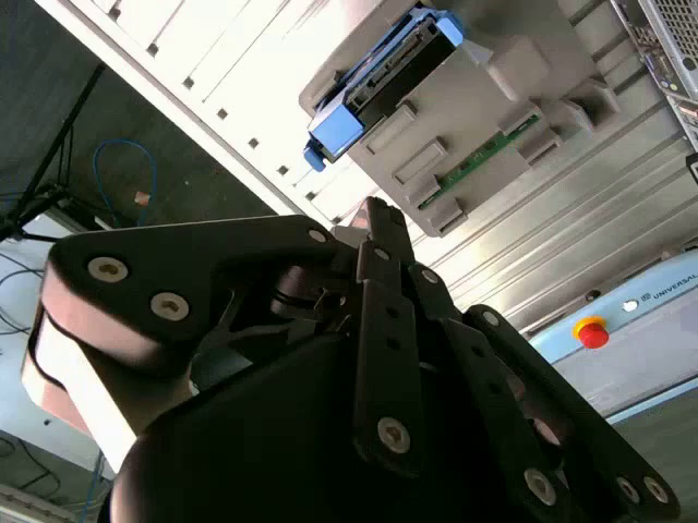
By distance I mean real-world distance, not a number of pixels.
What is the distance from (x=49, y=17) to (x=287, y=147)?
1086 millimetres

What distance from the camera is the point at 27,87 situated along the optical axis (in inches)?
43.78

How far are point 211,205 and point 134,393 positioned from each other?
127.3cm

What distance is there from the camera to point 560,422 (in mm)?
97

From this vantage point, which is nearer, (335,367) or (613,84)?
(335,367)

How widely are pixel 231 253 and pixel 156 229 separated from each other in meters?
0.016

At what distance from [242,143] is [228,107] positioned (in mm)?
28

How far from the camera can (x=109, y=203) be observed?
4.204 ft

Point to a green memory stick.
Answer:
(480, 163)

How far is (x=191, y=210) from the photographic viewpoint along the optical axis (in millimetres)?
1286

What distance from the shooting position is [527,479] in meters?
0.069

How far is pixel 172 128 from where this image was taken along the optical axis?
1154 mm

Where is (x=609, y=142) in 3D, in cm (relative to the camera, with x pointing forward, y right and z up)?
(32.7, 20.0, 9.0)

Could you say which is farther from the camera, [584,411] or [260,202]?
[260,202]

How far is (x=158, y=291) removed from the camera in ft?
0.250

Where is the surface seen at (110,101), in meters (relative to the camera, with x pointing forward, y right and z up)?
(1.126, -0.625, 0.415)

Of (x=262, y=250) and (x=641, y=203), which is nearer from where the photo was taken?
(x=262, y=250)

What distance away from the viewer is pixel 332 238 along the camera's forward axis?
12.8cm
